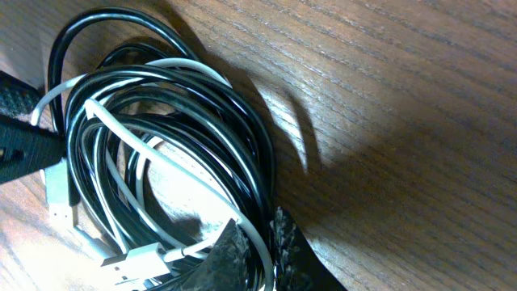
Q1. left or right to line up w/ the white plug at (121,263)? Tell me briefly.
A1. Should be left.

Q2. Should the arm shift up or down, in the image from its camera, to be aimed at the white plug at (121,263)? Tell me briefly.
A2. Looks like down.

